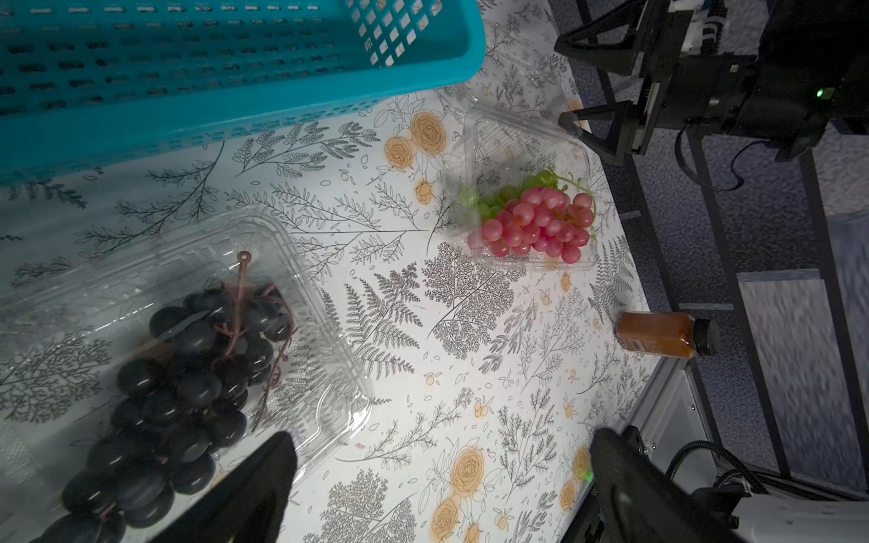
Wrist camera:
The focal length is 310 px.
the brown bottle at (658,335) est. width (inches): 2.2
the brown bottle at (658,335) depth (inches): 15.6
